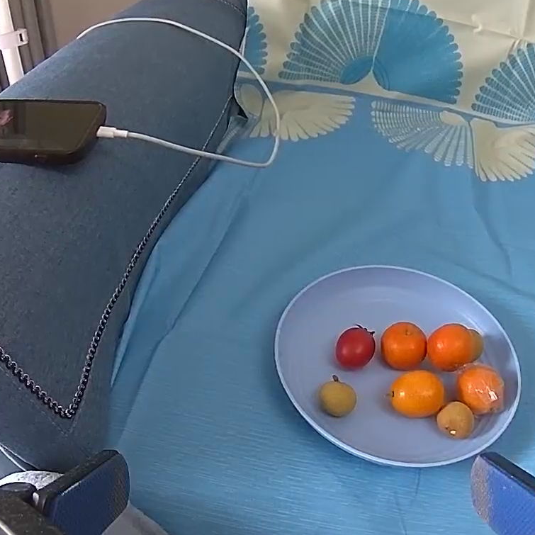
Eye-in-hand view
Any idea which is longer in real life, the pale blue plate at 375,298 or the golden-brown round fruit at 418,391?
pale blue plate

Determine whether the pale blue plate at 375,298 is down or up from the golden-brown round fruit at 418,391 in the image.
up

Which way sideways should the pale blue plate at 375,298 move so that it sits halfway across the photo horizontally?
left

